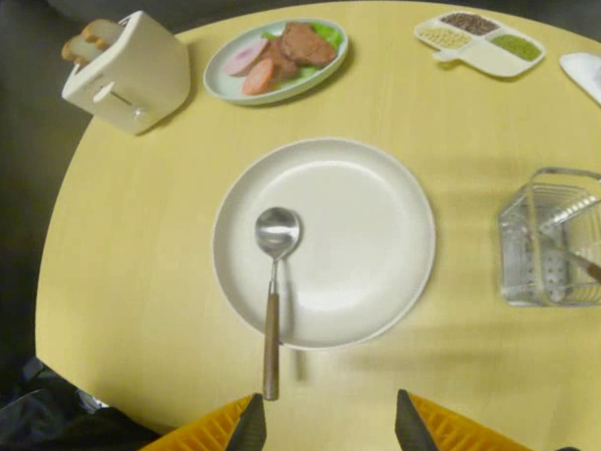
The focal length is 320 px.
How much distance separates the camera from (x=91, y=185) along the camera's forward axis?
46.5 cm

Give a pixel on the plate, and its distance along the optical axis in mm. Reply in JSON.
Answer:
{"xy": [350, 202], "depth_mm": 305}

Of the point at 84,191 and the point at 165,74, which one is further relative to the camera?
the point at 84,191

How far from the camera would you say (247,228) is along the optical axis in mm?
325

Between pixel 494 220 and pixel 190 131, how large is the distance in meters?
0.40

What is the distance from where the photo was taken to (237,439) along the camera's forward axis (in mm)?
91

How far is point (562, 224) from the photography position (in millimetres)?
219

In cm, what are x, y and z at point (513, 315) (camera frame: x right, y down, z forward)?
(18.7, 8.4, 22.7)

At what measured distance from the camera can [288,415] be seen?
0.25 meters

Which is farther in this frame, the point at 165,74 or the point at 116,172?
the point at 116,172

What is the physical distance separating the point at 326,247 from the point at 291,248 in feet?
0.11

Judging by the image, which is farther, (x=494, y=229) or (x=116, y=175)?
(x=116, y=175)

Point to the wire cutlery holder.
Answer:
(526,277)

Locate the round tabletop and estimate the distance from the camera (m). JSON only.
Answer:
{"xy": [144, 301], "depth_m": 0.342}

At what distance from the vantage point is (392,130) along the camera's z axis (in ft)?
1.07

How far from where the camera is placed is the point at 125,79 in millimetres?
339

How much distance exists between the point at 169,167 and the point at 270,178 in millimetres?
170

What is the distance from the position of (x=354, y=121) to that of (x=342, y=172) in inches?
3.28

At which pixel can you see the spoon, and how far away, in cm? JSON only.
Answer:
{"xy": [273, 301], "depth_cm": 26.7}

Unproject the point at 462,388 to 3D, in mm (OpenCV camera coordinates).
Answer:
(138, 158, 216)

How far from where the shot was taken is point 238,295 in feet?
0.96
